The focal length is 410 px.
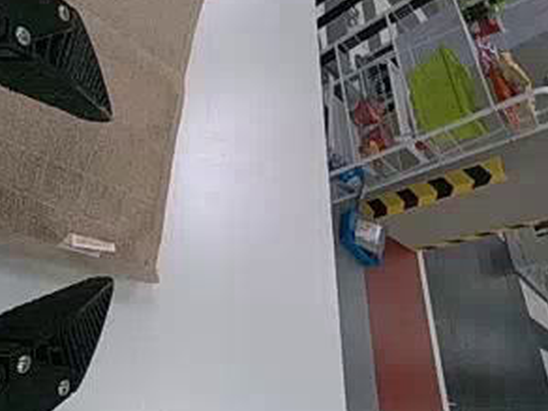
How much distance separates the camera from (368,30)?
2134mm

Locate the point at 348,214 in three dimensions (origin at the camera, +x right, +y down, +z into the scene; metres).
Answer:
(0.398, 0.050, 2.223)

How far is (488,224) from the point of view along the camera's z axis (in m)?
2.552

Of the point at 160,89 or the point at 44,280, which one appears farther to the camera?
the point at 160,89

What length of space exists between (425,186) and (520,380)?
326.9 centimetres

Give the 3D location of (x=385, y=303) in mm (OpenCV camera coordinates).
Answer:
(651, 570, 2412)

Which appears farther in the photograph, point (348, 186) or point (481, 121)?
point (348, 186)

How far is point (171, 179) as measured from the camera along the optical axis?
1.133 ft

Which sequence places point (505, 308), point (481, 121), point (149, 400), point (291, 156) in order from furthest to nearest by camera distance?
point (505, 308) → point (481, 121) → point (291, 156) → point (149, 400)

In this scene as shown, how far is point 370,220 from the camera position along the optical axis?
249.3 centimetres

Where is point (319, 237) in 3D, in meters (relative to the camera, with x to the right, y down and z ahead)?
(0.055, 0.039, 0.500)

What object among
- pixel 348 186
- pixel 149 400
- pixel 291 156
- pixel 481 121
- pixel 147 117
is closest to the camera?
pixel 149 400

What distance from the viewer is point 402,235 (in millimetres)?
2734

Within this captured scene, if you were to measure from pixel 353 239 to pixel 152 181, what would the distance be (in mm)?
1939

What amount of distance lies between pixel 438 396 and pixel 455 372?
44.5 cm

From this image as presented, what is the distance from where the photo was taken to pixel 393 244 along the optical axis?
9.113ft

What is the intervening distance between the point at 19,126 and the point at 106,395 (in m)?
0.181

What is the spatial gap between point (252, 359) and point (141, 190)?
0.565 feet

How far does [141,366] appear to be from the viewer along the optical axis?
0.903 ft

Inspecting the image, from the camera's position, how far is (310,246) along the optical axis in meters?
0.476

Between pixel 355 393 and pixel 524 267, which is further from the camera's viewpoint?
pixel 524 267

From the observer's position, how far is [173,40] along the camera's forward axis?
1.312ft

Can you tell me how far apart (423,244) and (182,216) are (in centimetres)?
274.7
